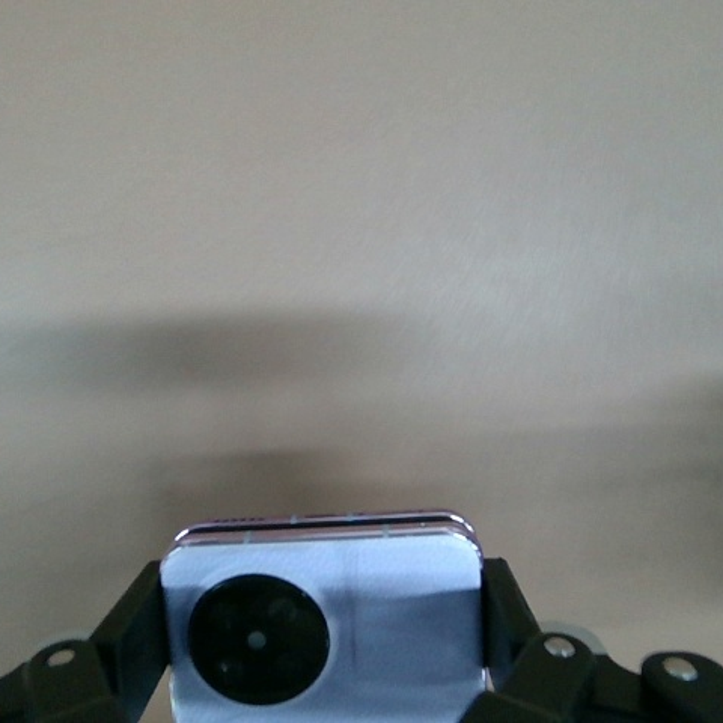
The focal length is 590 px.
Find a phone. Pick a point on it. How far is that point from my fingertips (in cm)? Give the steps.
Where the fingertips would meet: pixel (328, 576), depth: about 16.4 cm
Phone: pixel (305, 618), depth: about 13.2 cm
Forward = object depth - fingertip depth = 13.2 - 16.4 = -3.2 cm
Right of the fingertips: about -0.3 cm
Down from the fingertips: about -0.2 cm
Straight-line distance = sqrt(forward^2 + right^2 + down^2) = sqrt((-3.2)^2 + (-0.3)^2 + (-0.2)^2) = 3.2 cm
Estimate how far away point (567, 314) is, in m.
0.243
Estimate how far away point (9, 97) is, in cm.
23.5
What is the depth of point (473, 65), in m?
0.236
